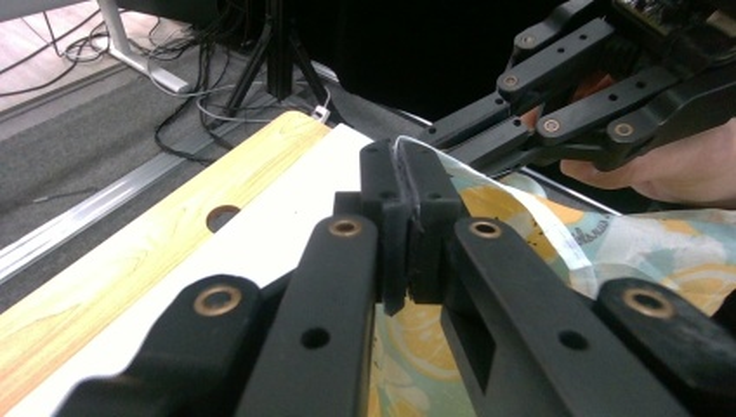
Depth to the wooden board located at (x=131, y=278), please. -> Estimated at 0.417 m.
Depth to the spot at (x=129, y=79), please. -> Estimated at 1.544 m.
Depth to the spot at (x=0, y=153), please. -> Estimated at 1.198 m.
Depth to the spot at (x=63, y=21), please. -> Estimated at 1.658 m.
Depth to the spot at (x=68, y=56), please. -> Estimated at 1.546 m.
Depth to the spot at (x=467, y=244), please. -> Estimated at 0.075 m.
